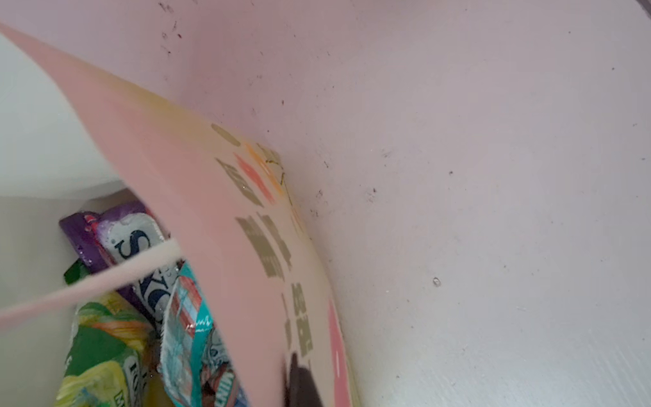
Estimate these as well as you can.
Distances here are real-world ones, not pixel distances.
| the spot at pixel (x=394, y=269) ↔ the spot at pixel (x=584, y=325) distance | 122 millimeters |
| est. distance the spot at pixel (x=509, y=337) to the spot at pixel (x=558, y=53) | 187 millimeters |
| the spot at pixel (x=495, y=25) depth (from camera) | 321 millimeters |
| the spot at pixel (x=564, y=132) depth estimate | 313 millimeters |
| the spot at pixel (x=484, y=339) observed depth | 317 millimeters |
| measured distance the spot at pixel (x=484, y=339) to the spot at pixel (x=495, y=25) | 209 millimeters |
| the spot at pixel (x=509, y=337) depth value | 315 millimeters |
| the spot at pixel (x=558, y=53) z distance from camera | 315 millimeters |
